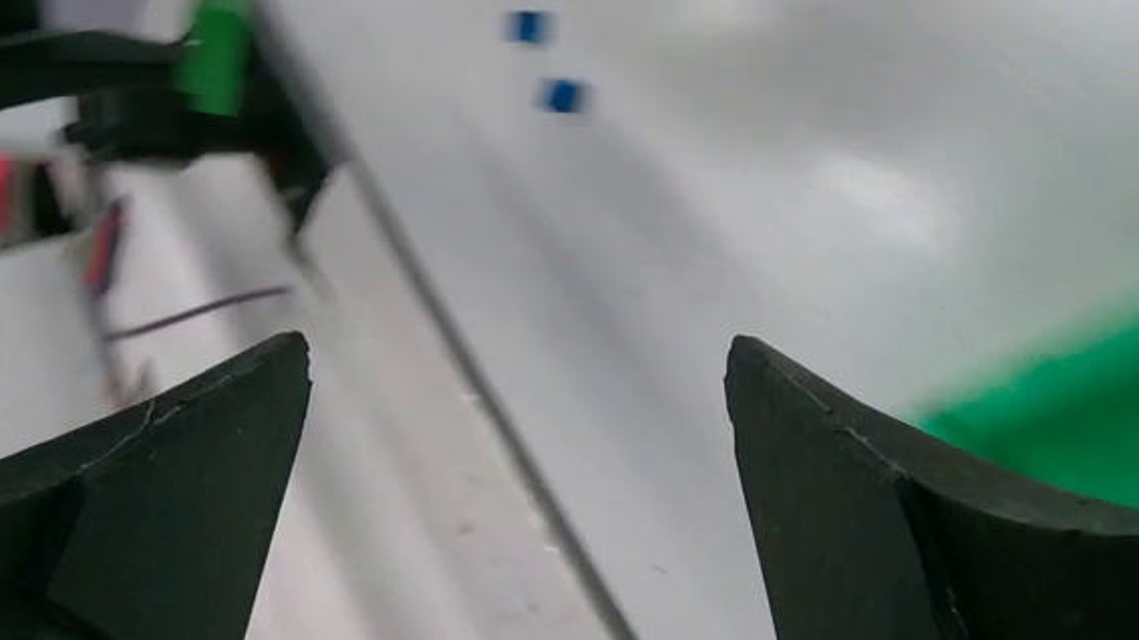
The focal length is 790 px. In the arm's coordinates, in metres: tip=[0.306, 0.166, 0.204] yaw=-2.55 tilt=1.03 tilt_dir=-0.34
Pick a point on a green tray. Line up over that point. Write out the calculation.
Green tray: at (1079, 419)
Spot straight below the gripper: (912, 257)
Offset right in the picture ≈ 0.056 m
Offset up in the picture ≈ -0.047 m
Picture right, in the arm's axes = (cos(yaw), sin(yaw)) = (cos(-2.55), sin(-2.55)) = (-0.830, -0.558)
Picture up, in the arm's axes = (-sin(yaw), cos(yaw)) = (0.558, -0.830)
Move = offset right · picture right + offset up · picture up = 0.056 · (-0.830, -0.558) + (-0.047) · (0.558, -0.830) = (-0.073, 0.008) m
Target = tip + move = (0.306, 0.166) + (-0.073, 0.008) = (0.233, 0.174) m
Length of the move = √((-0.073)² + 0.008²) = 0.073 m
Lined up before moving (within 0.02 m)? 0.073 ≥ 0.02, so no
